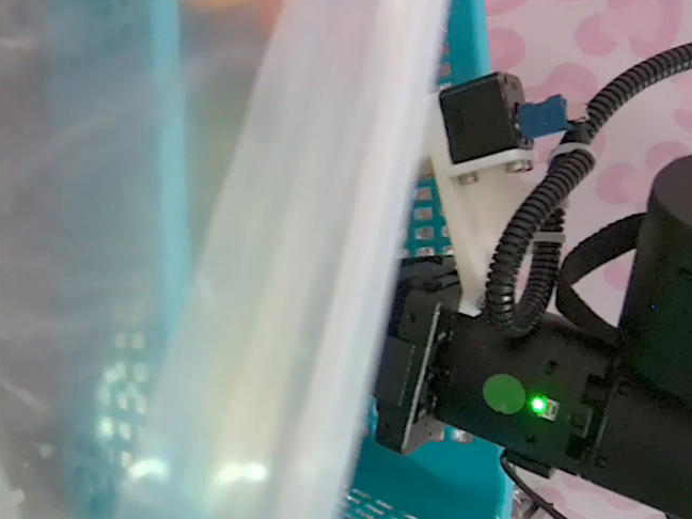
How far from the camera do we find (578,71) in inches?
29.96

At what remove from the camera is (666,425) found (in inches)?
11.85

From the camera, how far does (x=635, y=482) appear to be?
30.8 cm

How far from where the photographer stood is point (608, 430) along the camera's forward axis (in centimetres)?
30.7

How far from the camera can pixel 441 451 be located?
0.448m
